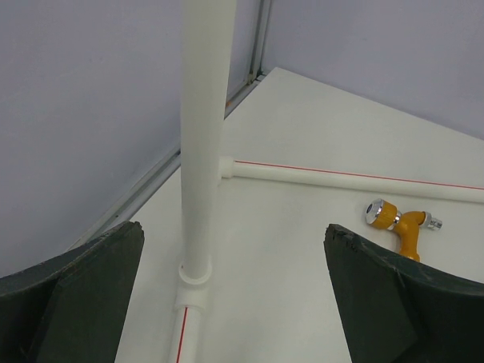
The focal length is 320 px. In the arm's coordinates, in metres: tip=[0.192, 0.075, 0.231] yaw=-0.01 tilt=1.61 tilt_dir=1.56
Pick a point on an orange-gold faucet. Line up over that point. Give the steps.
Orange-gold faucet: at (382, 215)
Going straight down, the gripper lands at: (211, 357)
Error right in the image ≈ 0.218 m
Error up in the image ≈ 0.169 m
Image right, in the arm's axes = (cos(yaw), sin(yaw)) = (cos(-0.01), sin(-0.01)) = (1.000, -0.010)
Image up, in the arm's axes = (-sin(yaw), cos(yaw)) = (0.010, 1.000)
Move = error right × image right + error up × image up = 0.218 × (1.000, -0.010) + 0.169 × (0.010, 1.000) = (0.220, 0.167) m
Goal = tip + move = (0.192, 0.075) + (0.220, 0.167) = (0.412, 0.242) m
Length of the move = √(0.220² + 0.167²) = 0.276 m
Already lined up (within 0.02 m)? 0.276 ≥ 0.02, so no
